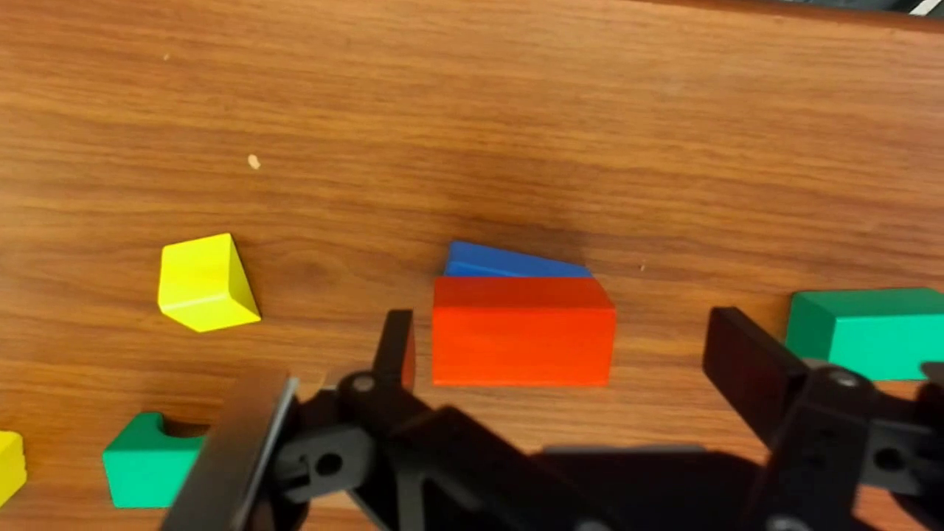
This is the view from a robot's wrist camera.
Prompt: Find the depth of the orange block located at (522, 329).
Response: 18.1 cm

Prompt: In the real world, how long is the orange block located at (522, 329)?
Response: 6.1 cm

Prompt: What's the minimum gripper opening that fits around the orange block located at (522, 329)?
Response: 3.9 cm

